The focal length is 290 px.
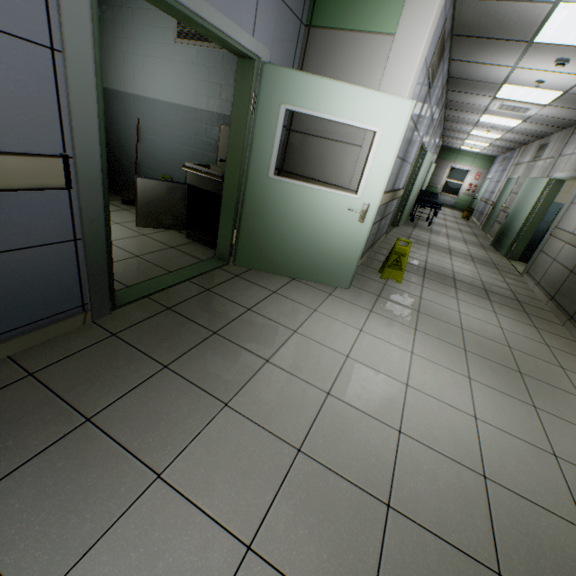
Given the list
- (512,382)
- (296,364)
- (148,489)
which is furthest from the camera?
(512,382)

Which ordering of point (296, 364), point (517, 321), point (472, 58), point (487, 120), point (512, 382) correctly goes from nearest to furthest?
point (296, 364), point (512, 382), point (517, 321), point (472, 58), point (487, 120)

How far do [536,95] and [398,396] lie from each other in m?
6.97

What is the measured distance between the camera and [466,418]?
209cm

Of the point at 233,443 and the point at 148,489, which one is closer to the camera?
the point at 148,489

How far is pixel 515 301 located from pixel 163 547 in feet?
18.3

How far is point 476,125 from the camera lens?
9516mm

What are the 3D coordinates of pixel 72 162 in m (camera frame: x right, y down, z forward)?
(-1.24, -0.72, 1.65)

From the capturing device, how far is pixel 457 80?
5809 mm

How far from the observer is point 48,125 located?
4.90ft

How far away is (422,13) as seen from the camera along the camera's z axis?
2637mm

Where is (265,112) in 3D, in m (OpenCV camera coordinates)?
(-0.22, -1.70, 2.78)

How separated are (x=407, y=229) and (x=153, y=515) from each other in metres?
8.60

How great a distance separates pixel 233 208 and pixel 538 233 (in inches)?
326

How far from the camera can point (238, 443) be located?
1.55 meters

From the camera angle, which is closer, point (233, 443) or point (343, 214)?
point (233, 443)

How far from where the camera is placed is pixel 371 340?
272cm

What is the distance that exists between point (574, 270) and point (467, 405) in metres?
4.02

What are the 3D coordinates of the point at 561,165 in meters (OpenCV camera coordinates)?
(6.40, -2.88, 6.75)

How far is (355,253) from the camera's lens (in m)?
3.38

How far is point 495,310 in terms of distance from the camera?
4.12 meters

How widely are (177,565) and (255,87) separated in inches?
134

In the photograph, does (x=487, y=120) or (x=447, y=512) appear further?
(x=487, y=120)
